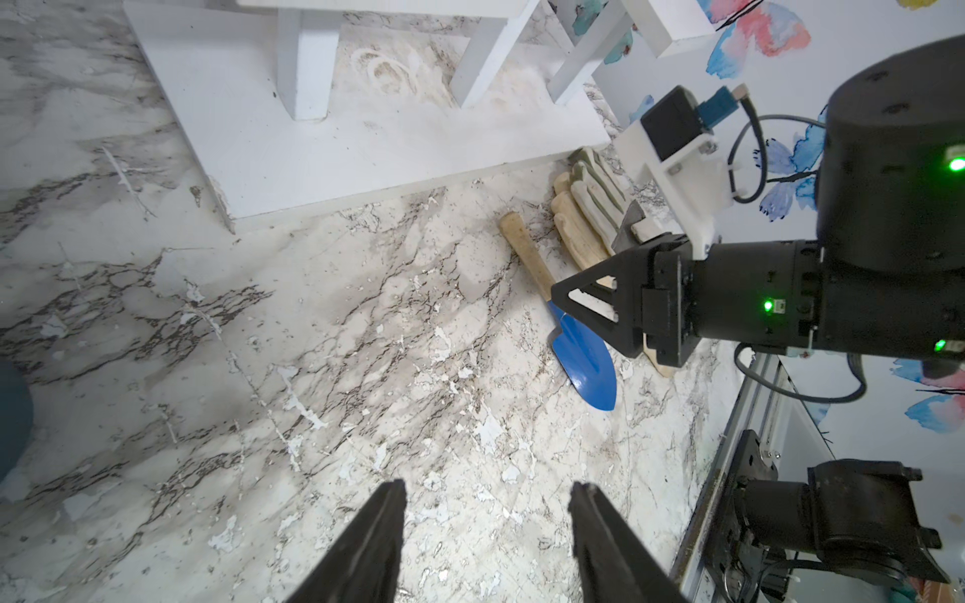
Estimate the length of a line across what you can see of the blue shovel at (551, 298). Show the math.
Real size ≈ 21.3 cm
Endpoints: (504, 216), (613, 407)
Apparent size = sqrt((613 - 504)^2 + (407 - 216)^2) = 220 px
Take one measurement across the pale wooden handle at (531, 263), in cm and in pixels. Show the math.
Real size ≈ 8.8 cm
Endpoints: (505, 214), (550, 297)
Apparent size = sqrt((550 - 505)^2 + (297 - 214)^2) = 94 px
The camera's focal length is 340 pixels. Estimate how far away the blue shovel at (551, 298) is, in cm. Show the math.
Distance = focal length * real size / apparent size = 340 * 21.3 / 220 = 32.9 cm
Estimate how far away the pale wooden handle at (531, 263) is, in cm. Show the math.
Distance = focal length * real size / apparent size = 340 * 8.8 / 94 = 31.8 cm
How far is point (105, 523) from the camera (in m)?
0.156
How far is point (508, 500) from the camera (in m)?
0.261
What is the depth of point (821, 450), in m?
0.594
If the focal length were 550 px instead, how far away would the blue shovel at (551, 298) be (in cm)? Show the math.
Distance = focal length * real size / apparent size = 550 * 21.3 / 220 = 53.2 cm
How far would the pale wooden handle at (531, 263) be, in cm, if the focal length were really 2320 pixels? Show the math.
Distance = focal length * real size / apparent size = 2320 * 8.8 / 94 = 217.2 cm
